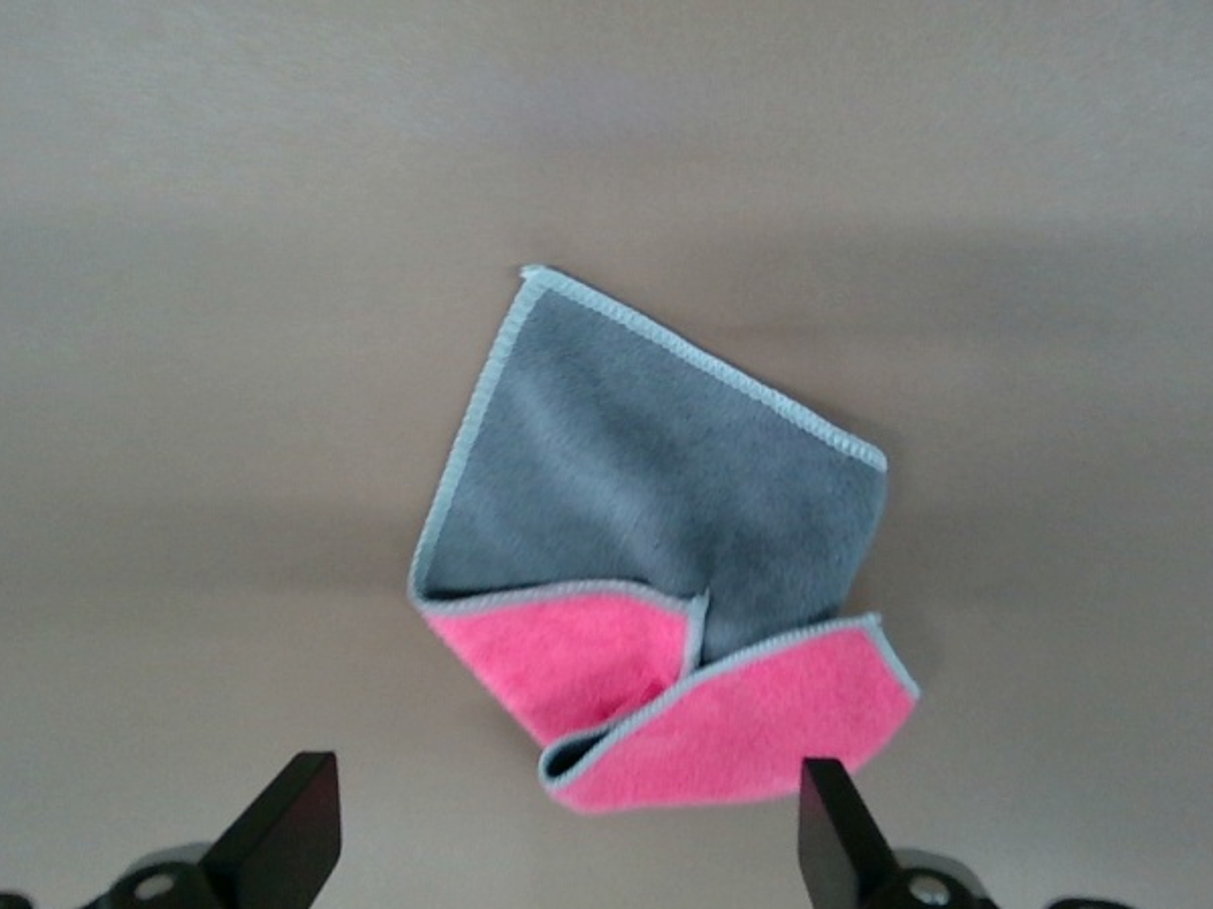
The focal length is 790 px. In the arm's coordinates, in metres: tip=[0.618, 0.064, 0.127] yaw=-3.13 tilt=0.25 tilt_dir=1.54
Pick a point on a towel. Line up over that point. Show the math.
Towel: at (649, 535)
Spot straight below the gripper: (598, 531)
Offset right in the image ≈ 0.018 m
Offset up in the image ≈ 0.001 m
Image right, in the arm's axes = (cos(yaw), sin(yaw)) = (cos(-3.13), sin(-3.13)) = (-1.000, -0.012)
Image up, in the arm's axes = (-sin(yaw), cos(yaw)) = (0.012, -1.000)
Move = offset right × image right + offset up × image up = 0.018 × (-1.000, -0.012) + 0.001 × (0.012, -1.000) = (-0.018, -0.001) m
Goal = tip + move = (0.618, 0.064) + (-0.018, -0.001) = (0.600, 0.063) m
Length of the move = √((-0.018)² + (-0.001)²) = 0.018 m
Already lined up (within 0.02 m)? 0.018 < 0.02, so yes
